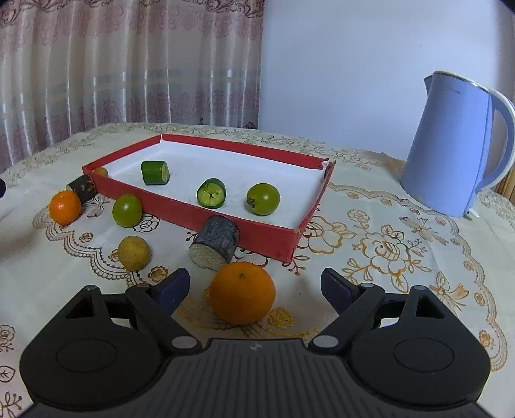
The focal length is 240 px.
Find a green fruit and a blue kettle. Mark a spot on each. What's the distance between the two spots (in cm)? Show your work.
Green fruit: at (263, 198), depth ≈ 24.7 cm
Blue kettle: at (451, 151), depth ≈ 27.2 cm
Gap in the image plane ≈ 30.5 cm
Depth gap = 27.2 − 24.7 = 2.5 cm
Distance = √(gap in the image plane² + depth gap²) = √(30.5² + 2.5²) = 30.6 cm
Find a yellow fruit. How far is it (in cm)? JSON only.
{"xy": [134, 252], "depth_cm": 17.6}
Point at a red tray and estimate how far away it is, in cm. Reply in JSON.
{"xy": [180, 209], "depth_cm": 22.0}
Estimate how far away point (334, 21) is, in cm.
76.1
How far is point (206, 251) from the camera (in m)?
0.180
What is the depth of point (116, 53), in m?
0.654
